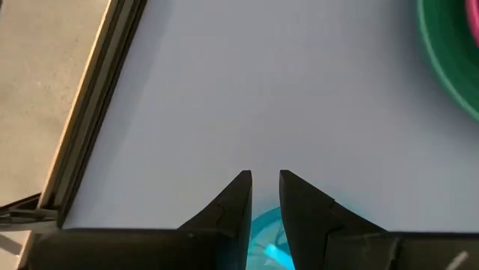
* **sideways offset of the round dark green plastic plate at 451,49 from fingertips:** Right: 145 mm
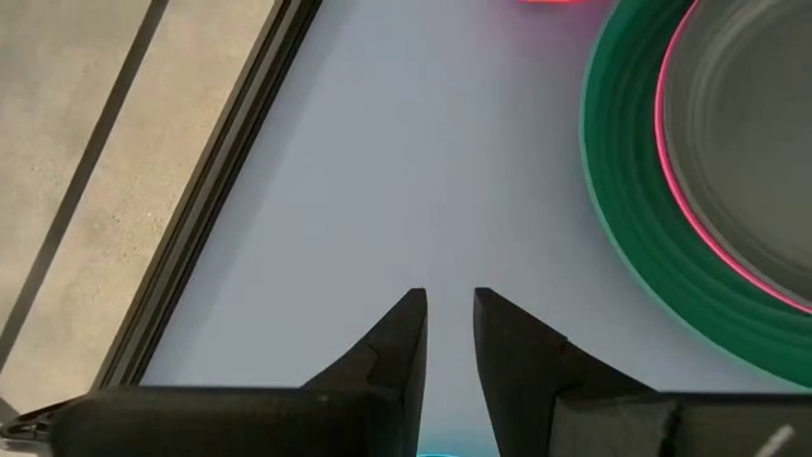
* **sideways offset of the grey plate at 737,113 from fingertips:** Right: 143 mm
